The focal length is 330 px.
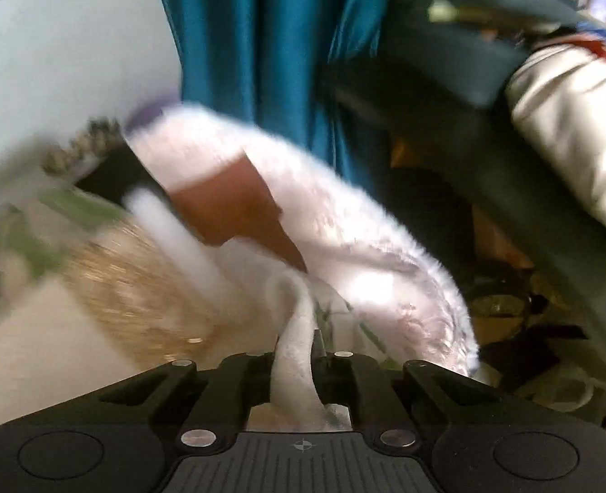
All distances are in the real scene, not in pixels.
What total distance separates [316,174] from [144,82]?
157.9cm

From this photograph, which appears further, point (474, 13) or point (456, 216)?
point (456, 216)

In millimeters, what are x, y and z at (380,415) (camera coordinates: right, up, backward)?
(16, -35, -63)

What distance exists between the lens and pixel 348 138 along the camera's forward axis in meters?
0.384

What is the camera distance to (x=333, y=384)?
0.299 feet

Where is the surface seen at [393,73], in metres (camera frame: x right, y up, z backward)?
(0.085, 0.163, -0.283)

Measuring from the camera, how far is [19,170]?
1.231 meters

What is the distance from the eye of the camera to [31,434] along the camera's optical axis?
0.043 m

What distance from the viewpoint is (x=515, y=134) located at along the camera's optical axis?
231mm

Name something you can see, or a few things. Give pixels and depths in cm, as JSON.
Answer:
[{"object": "teal curtain", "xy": [261, 32], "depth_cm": 27.2}]

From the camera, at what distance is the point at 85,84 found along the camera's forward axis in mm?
1271

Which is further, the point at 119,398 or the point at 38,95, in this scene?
the point at 38,95

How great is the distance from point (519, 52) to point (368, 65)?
14.6cm

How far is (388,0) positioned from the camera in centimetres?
26.4

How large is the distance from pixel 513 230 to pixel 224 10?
0.299 meters

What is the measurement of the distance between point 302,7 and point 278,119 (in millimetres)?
132

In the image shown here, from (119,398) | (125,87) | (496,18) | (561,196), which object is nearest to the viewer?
(119,398)

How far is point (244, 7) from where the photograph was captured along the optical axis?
0.245 meters
